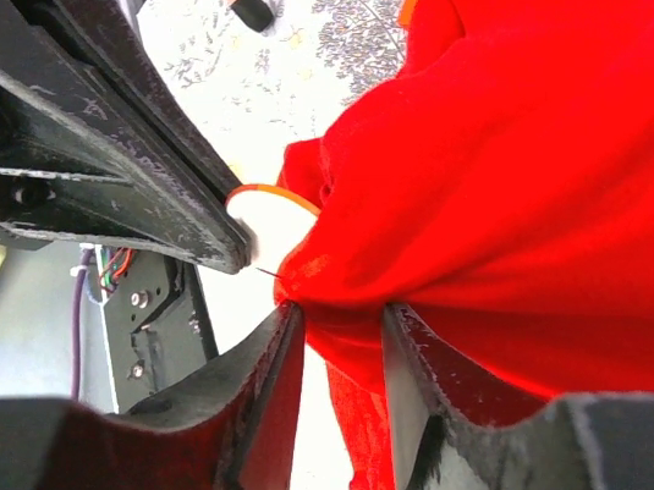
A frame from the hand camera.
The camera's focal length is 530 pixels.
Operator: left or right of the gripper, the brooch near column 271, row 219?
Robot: left
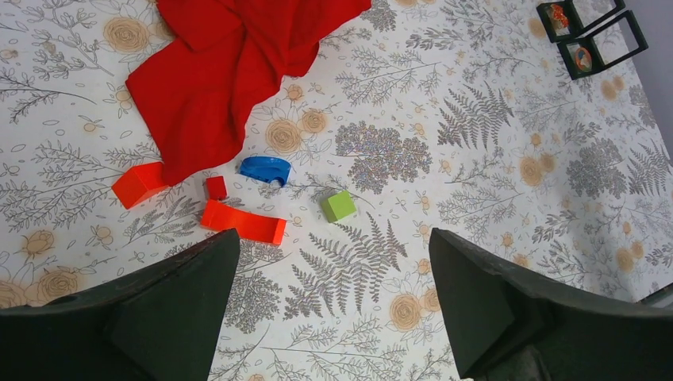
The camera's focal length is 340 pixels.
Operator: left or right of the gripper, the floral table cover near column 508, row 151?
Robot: right
